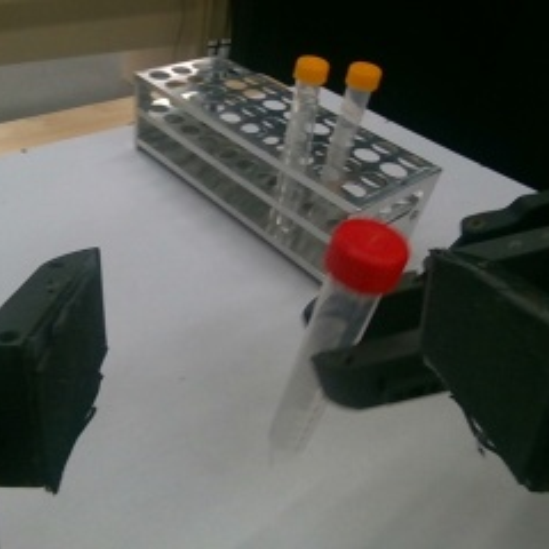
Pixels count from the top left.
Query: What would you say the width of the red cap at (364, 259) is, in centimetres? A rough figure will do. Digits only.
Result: 2
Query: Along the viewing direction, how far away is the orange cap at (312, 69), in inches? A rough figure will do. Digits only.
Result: 13
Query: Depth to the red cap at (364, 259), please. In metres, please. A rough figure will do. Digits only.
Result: 0.13
